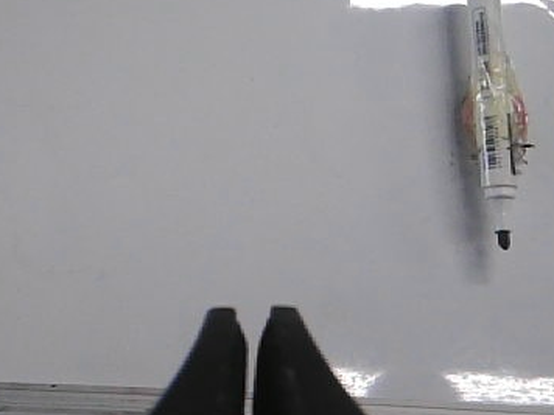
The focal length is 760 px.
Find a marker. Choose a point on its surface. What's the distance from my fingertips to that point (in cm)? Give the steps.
Where the fingertips would meet: at (252, 362), depth ≈ 11.6 cm
Marker: at (494, 104), depth ≈ 33.5 cm
Ahead = object depth - fingertip depth = 33.5 - 11.6 = 21.9 cm
Right of the fingertips ≈ 10.5 cm
Down from the fingertips ≈ -5.0 cm
Total distance = √(ahead² + right² + down²) = √(21.9² + 10.5² + (-5.0)²) = 24.8 cm
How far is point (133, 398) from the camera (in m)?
0.31
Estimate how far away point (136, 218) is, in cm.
33.9
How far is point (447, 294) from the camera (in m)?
0.33
